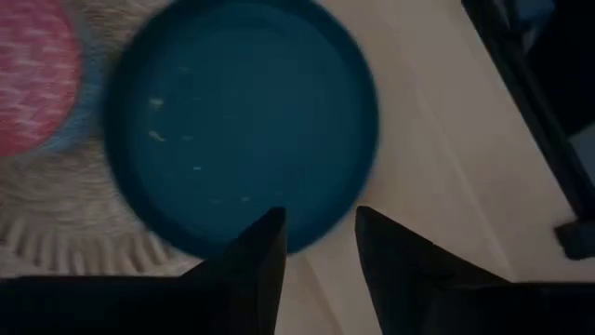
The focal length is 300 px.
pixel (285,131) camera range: 9 inches
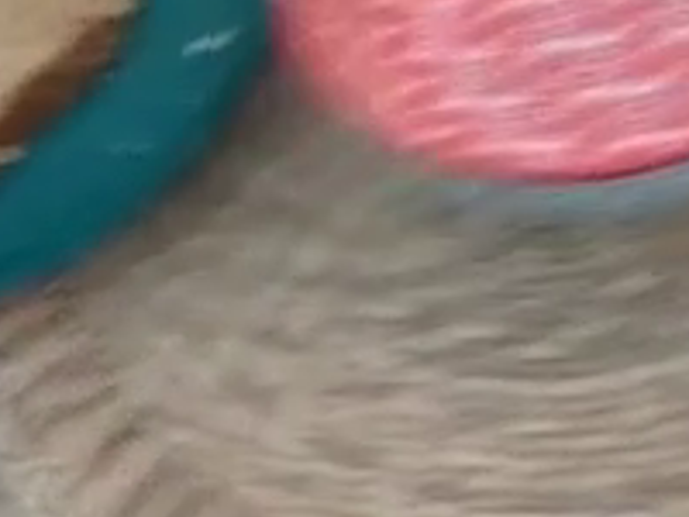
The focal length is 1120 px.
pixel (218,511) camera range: 11 inches
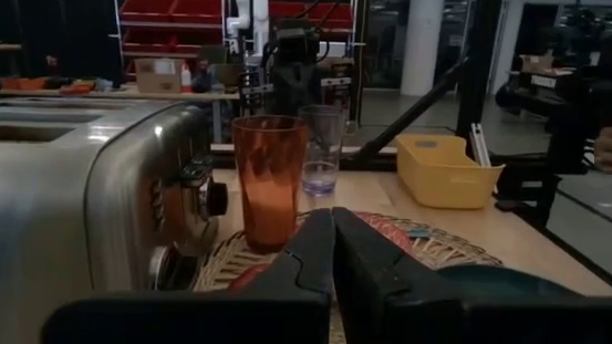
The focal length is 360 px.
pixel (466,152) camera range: 30 inches
